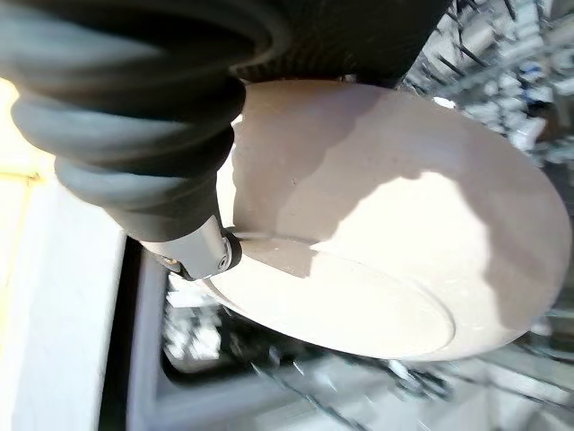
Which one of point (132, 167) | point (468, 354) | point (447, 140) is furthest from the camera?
point (468, 354)

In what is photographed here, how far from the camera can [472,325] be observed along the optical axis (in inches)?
4.79

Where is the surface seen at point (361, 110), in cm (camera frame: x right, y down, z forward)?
(3.0, -4.0, 9.7)

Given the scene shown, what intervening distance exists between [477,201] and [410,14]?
0.060 metres

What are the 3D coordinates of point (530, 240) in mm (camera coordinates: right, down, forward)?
(91, 4, 100)

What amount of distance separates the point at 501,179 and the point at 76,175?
0.406 feet

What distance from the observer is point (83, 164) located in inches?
2.40

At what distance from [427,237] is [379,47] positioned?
0.210 feet

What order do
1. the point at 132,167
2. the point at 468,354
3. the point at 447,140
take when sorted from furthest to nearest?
the point at 468,354
the point at 447,140
the point at 132,167

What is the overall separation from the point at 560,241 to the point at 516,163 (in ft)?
0.128

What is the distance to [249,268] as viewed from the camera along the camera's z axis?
16.4cm

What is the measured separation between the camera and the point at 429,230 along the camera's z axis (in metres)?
0.098

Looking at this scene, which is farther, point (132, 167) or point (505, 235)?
point (505, 235)

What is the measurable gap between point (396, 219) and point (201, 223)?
68 millimetres

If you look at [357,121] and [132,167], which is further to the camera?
[357,121]

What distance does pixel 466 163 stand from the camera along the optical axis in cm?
9.2

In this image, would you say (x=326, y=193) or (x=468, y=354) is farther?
(x=468, y=354)

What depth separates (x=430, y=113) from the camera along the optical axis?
93mm

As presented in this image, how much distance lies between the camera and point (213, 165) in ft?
0.234

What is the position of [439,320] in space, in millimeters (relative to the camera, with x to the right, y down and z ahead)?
(74, 40, 126)

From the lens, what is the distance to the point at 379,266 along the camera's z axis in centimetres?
10.2

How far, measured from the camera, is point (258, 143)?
0.358 feet

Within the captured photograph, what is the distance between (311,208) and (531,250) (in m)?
0.080
